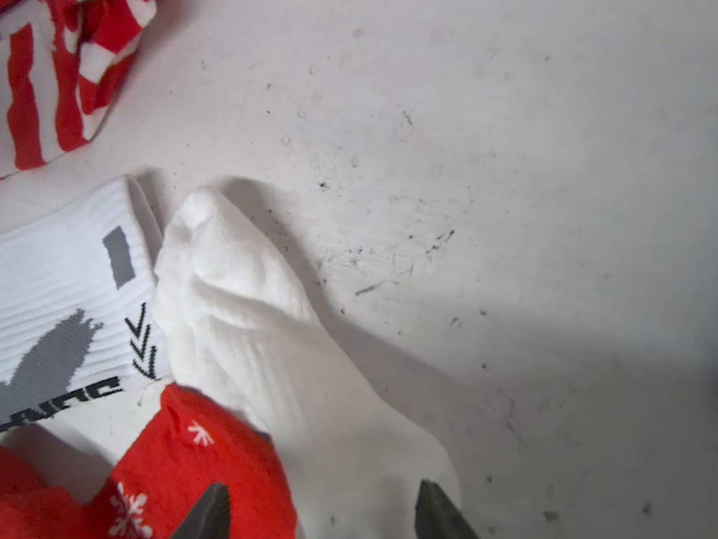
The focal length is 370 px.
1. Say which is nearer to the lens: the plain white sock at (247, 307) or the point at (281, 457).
the point at (281, 457)
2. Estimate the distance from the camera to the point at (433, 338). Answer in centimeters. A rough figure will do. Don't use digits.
thirteen centimetres
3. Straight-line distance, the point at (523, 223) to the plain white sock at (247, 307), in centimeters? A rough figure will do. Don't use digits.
ten centimetres
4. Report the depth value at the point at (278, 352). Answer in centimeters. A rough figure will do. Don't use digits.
twelve centimetres
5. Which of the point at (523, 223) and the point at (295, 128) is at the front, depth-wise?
the point at (523, 223)
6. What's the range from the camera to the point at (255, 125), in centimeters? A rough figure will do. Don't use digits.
sixteen centimetres
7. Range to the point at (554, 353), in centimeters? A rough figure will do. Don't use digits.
twelve centimetres
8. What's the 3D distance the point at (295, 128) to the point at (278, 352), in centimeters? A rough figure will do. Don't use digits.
nine centimetres
